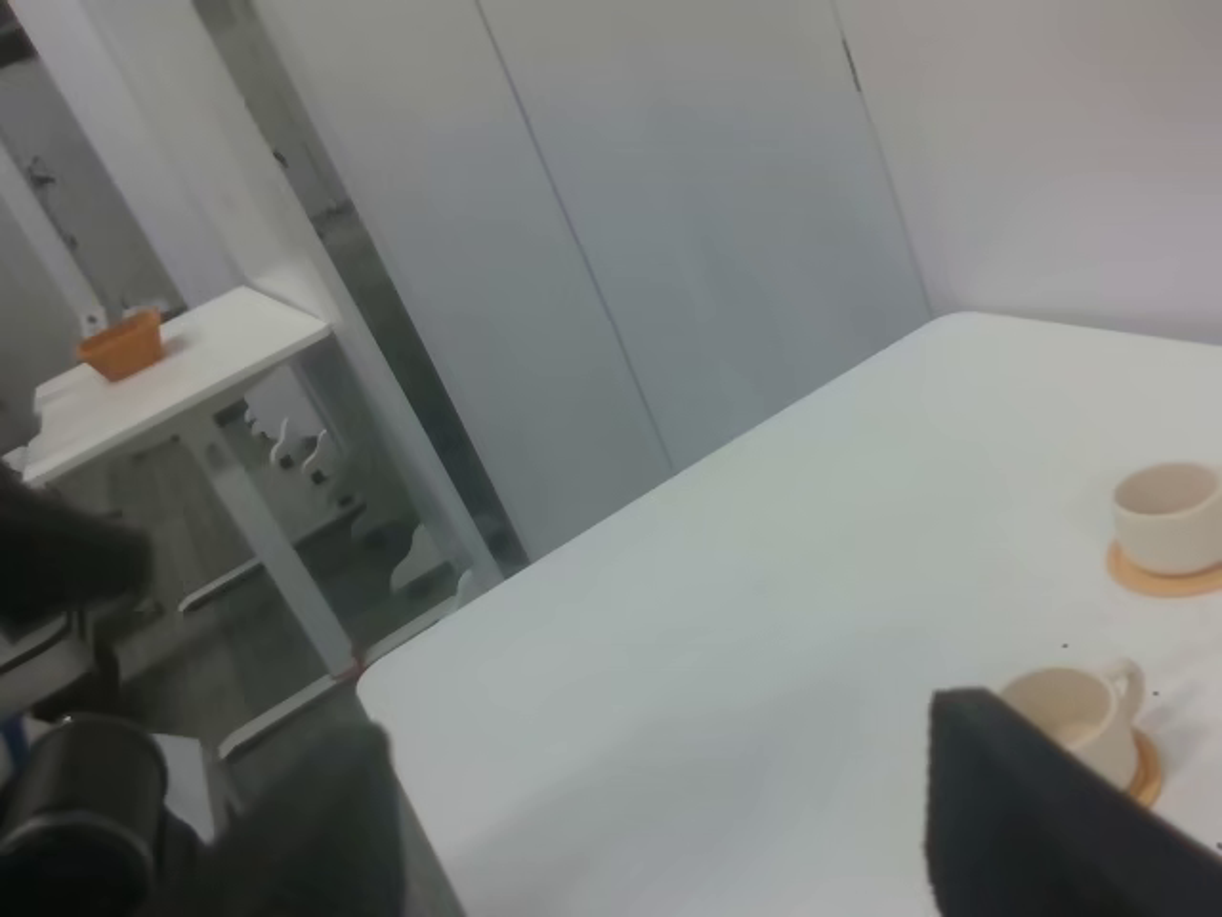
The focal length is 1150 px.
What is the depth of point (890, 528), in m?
0.721
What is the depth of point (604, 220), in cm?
120.7
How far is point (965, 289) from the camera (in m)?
0.965
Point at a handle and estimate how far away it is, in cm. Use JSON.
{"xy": [1121, 673], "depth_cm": 51.5}
